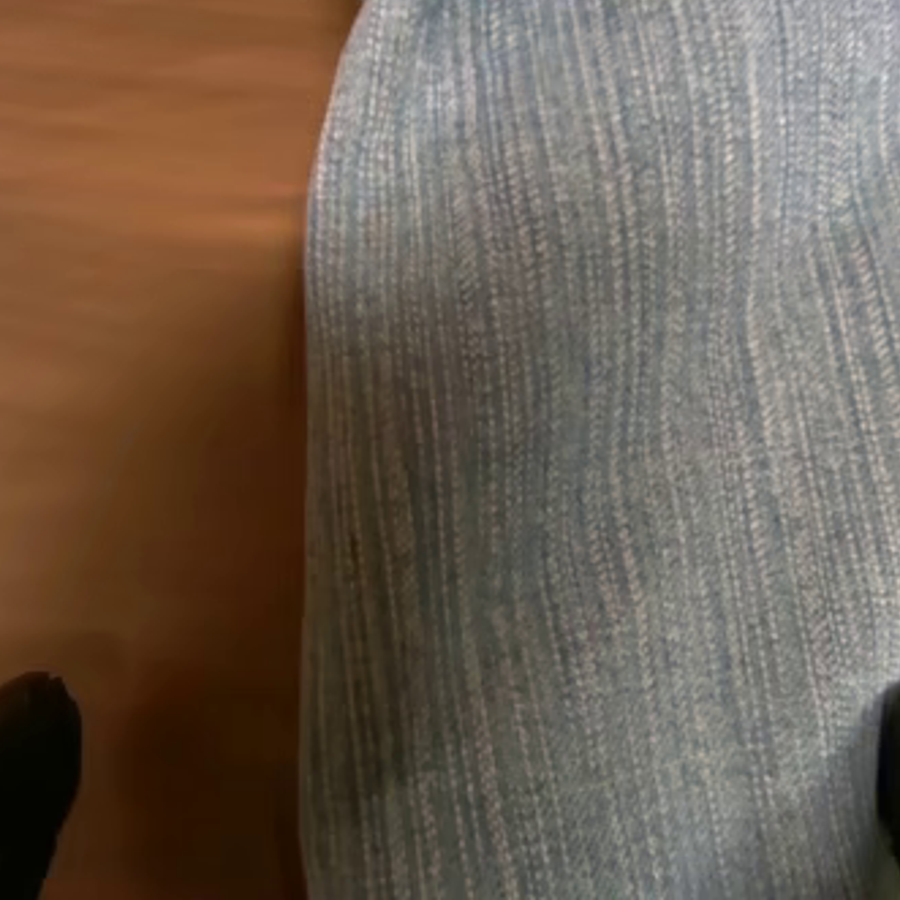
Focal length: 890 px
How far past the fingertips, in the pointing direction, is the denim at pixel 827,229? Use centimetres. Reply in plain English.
In the pointing direction, the distance still to close between the jaws and the denim at pixel 827,229 is 4 centimetres.
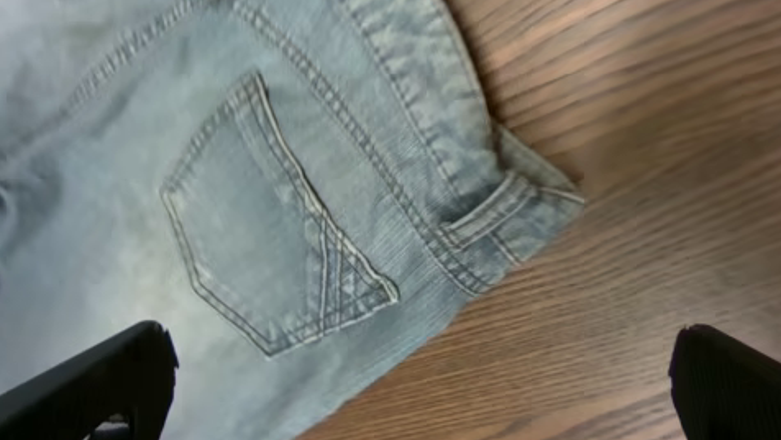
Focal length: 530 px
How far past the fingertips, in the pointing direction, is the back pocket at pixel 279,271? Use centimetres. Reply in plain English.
In the pointing direction, the distance still to close between the jaws and the back pocket at pixel 279,271 is 17 centimetres.
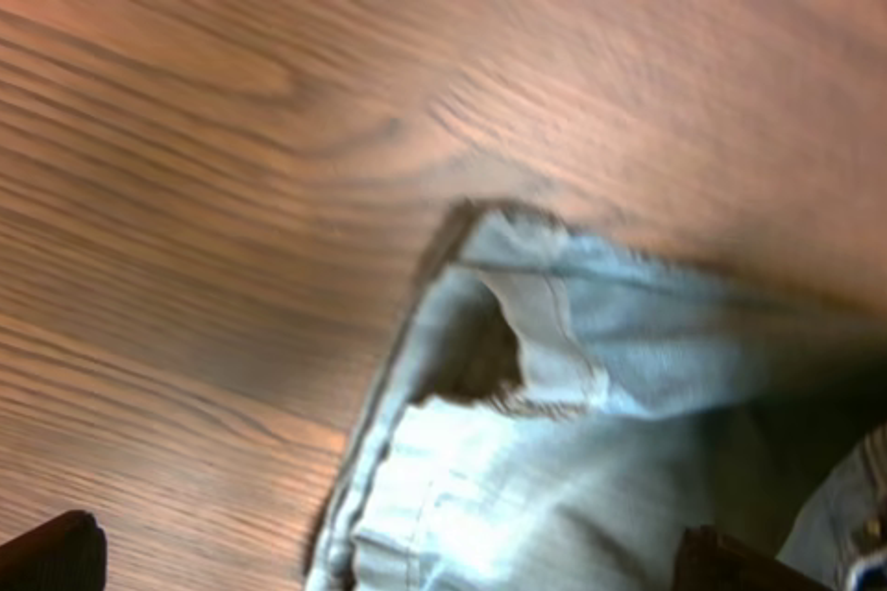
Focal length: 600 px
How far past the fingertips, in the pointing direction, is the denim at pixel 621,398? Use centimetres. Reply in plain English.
In the pointing direction, the distance still to close between the jaws and the denim at pixel 621,398 is 15 centimetres.
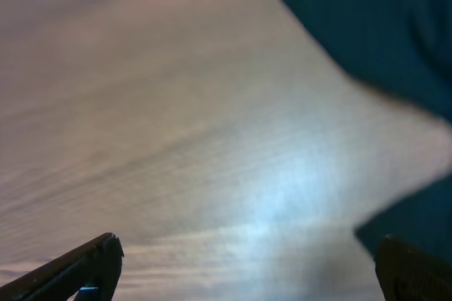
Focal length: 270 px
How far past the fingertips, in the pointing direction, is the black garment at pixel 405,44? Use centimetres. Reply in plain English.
In the pointing direction, the distance still to close between the jaws and the black garment at pixel 405,44 is 24 centimetres.
